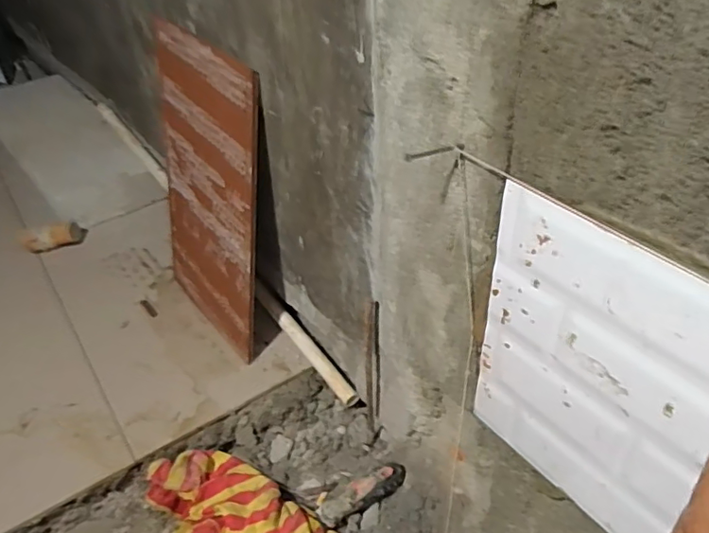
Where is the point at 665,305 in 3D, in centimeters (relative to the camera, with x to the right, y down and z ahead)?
(16.8, 2.1, 29.5)

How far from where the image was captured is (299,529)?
0.618m

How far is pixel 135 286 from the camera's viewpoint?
3.128 ft

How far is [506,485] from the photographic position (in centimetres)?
54.7

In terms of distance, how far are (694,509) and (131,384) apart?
70.5 cm

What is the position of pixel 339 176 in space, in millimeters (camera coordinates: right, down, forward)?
(-13, -85, 545)

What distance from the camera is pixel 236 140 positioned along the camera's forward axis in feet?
2.146

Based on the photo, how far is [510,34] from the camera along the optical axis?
32.5 cm

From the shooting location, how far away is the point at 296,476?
2.419 ft

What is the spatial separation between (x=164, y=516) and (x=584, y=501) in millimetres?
513

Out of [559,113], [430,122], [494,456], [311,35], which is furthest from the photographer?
[494,456]

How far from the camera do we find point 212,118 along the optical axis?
69.7 centimetres

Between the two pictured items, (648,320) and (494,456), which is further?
(494,456)

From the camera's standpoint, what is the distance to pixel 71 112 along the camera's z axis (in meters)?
1.325

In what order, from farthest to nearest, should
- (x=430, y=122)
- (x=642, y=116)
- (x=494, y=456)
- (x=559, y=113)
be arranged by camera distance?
(x=494, y=456) > (x=430, y=122) > (x=559, y=113) > (x=642, y=116)

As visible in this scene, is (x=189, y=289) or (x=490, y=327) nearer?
(x=490, y=327)

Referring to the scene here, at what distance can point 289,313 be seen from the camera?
85.6 cm

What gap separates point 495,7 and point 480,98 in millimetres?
55

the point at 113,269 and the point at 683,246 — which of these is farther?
the point at 113,269

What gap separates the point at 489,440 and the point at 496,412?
0.073 meters

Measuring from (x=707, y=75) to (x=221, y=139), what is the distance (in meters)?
0.535

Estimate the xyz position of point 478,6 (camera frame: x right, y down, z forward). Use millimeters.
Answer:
(73, -151, 334)

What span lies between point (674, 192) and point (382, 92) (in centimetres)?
23.1
